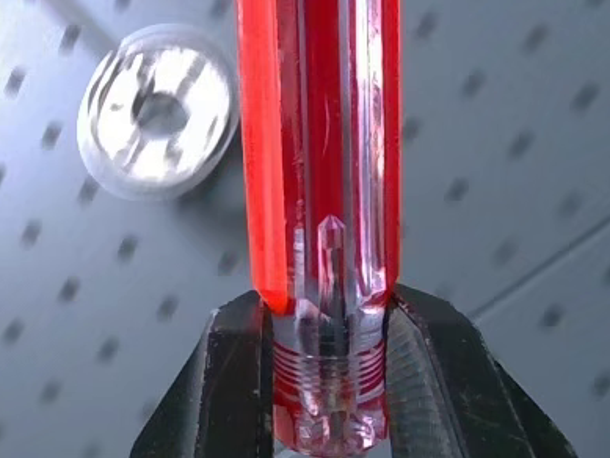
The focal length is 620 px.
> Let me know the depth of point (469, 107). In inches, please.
9.0
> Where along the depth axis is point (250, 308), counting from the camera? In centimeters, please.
9.2
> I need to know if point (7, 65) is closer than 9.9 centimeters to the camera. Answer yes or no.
no
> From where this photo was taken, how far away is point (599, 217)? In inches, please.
8.6
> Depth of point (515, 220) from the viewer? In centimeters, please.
22.1
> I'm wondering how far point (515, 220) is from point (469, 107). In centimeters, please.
4.4
